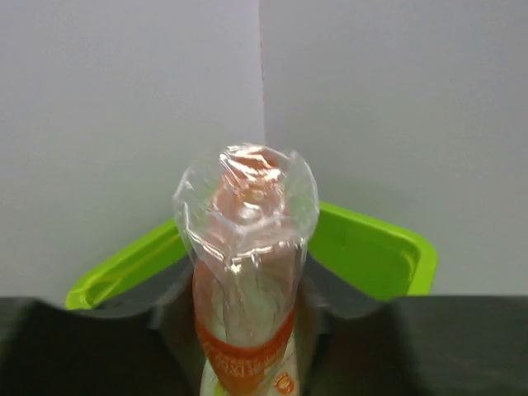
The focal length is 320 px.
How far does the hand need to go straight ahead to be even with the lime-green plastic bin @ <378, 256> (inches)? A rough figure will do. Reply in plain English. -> The approach-axis offset between the TCP and the lime-green plastic bin @ <378, 256> is 5 in.
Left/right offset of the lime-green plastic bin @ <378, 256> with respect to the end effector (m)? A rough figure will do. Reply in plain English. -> Measured sideways from the fingers, the position of the lime-green plastic bin @ <378, 256> is 0.15 m to the right.
